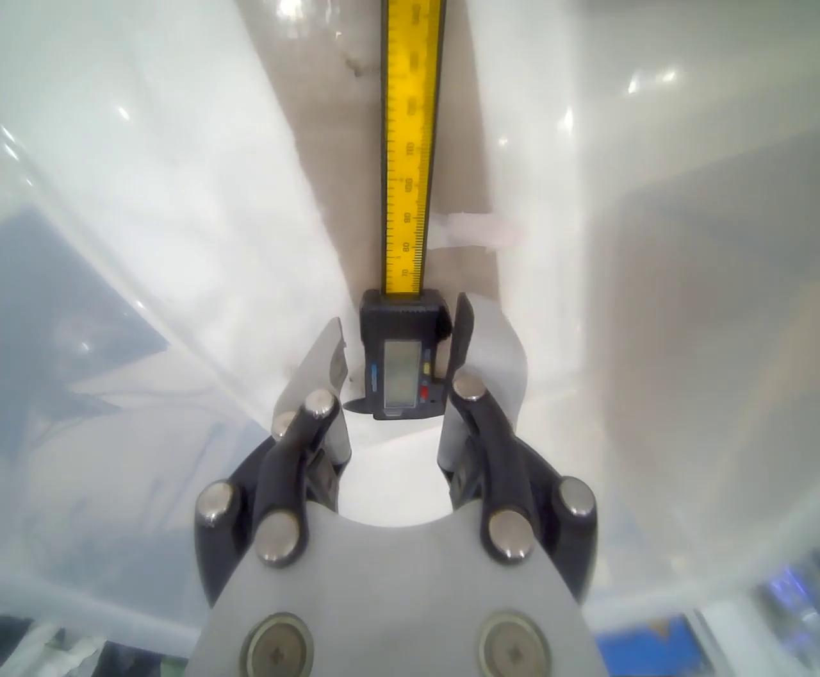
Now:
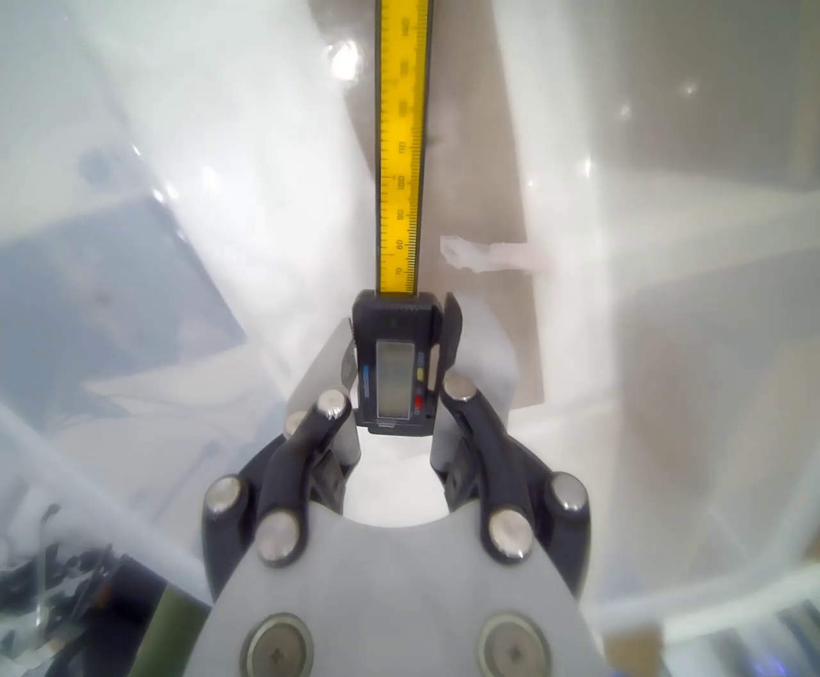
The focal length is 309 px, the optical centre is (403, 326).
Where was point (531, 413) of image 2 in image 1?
hidden
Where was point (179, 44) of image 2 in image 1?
out of view
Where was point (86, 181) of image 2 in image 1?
out of view
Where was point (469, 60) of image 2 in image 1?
out of view
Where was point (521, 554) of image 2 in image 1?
on the gripper
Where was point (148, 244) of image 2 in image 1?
out of view
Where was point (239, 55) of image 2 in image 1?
out of view
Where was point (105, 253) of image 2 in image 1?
out of view
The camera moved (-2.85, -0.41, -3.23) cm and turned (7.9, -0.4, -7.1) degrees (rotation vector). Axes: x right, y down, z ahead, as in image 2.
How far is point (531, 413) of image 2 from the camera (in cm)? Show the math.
Same point in image 1: hidden, so can't triangulate
Depth by eye ≈ 18.3 cm
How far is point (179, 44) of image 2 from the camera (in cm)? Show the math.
Same point in image 1: out of view, so can't triangulate
Depth by eye ≈ 10.3 cm
